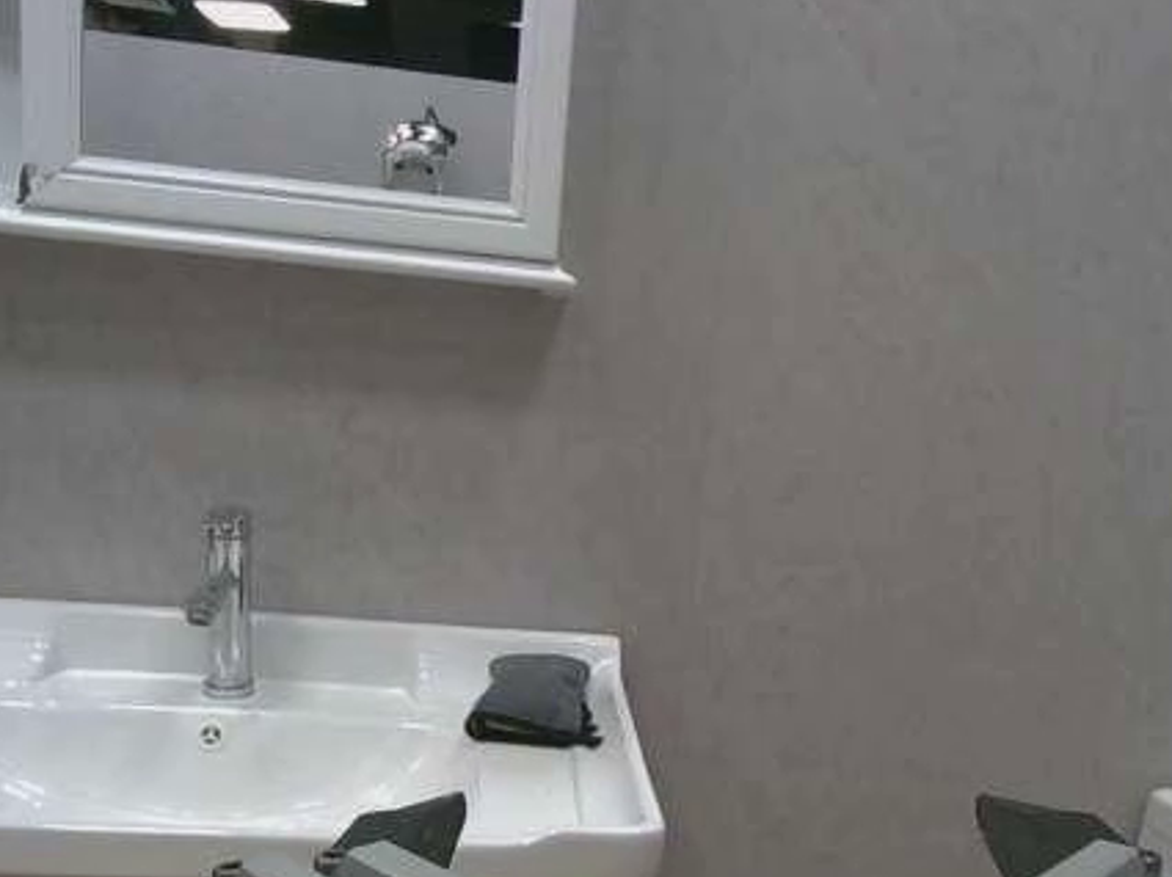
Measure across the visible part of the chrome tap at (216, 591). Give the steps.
Real size ≈ 19.0 cm
Opposite edges: (215, 508), (219, 696)
Size in pixels = √((219 - 215)² + (696 - 508)²) = 188 px
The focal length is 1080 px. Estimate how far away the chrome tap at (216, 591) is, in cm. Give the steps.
Distance = focal length × real size / size in pixels = 1080 × 19.0 / 188 = 109.1 cm
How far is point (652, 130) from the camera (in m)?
1.09
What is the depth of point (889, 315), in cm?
115.8
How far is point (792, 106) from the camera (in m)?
1.10
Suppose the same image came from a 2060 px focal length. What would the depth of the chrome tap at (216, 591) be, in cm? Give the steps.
Distance = focal length × real size / size in pixels = 2060 × 19.0 / 188 = 208.2 cm
